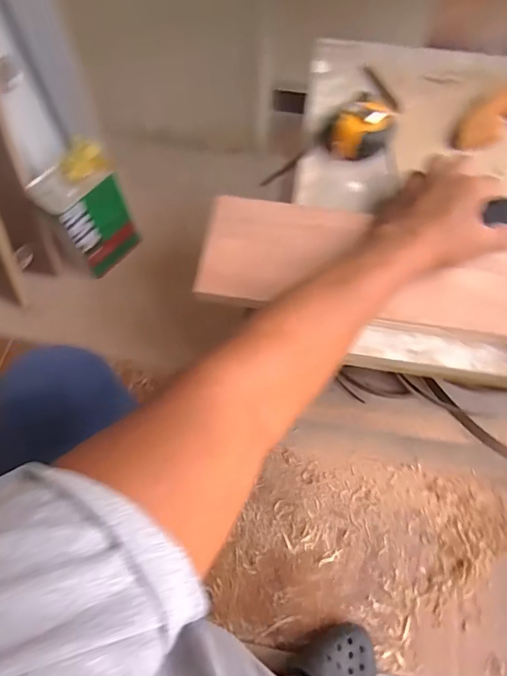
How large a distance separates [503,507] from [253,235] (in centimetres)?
74.0

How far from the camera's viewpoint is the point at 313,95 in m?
0.58

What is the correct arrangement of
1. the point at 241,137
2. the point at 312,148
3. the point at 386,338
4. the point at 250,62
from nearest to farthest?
the point at 386,338 < the point at 312,148 < the point at 250,62 < the point at 241,137

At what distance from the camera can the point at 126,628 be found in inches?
5.69

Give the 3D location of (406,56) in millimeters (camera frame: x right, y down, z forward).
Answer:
(208, -383, 587)

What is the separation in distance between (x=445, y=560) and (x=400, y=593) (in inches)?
3.96

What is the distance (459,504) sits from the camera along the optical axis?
0.82m

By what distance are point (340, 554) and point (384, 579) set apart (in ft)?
0.28

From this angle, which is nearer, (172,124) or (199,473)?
(199,473)

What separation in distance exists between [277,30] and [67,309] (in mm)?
864

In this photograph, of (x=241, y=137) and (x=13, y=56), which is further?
(x=241, y=137)

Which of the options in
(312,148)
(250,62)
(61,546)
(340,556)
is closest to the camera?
(61,546)

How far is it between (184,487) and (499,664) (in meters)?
0.80

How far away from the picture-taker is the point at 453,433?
2.090 feet

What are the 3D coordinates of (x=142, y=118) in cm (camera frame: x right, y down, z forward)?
(-31.6, -62.4, 122.6)

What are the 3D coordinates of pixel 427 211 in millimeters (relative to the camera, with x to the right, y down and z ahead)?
(167, -122, 414)

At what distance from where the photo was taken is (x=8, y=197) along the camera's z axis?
85.7 cm

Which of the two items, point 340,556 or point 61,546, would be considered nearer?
point 61,546

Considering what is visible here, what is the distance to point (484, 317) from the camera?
422 millimetres

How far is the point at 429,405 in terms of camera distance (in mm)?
646

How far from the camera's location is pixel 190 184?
108.6 centimetres

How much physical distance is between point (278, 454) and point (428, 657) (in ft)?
1.34

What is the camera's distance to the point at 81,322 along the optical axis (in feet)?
3.52
